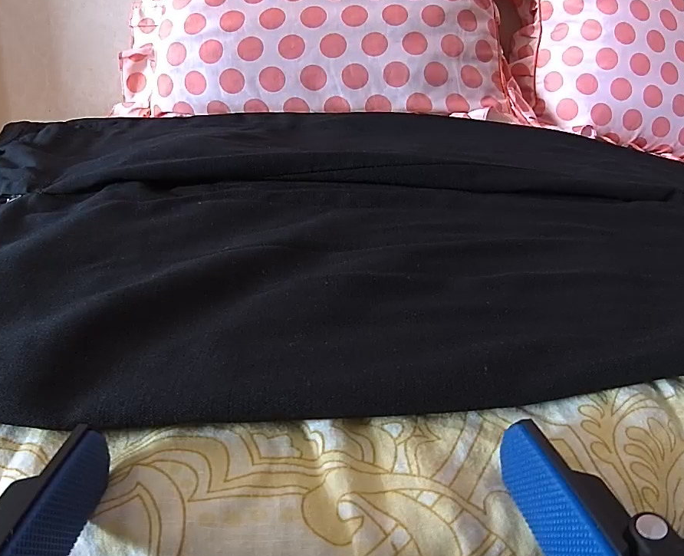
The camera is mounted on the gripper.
> What depth does the camera see the surface at [274, 41] at (inches)? Roughly is fine. Answer in JSON.
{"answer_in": 18}
> What's the camera's distance to the surface at [417, 479] (inches)? Roughly is fine. Answer in JSON.
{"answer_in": 4}
> Depth reading at the surface at [396, 47] (inches)? Roughly is fine. Answer in JSON.
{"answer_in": 18}
> Can you tell me which is farther away, the surface at [319, 26] or the surface at [121, 281]? Answer in JSON.
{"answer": "surface at [319, 26]"}
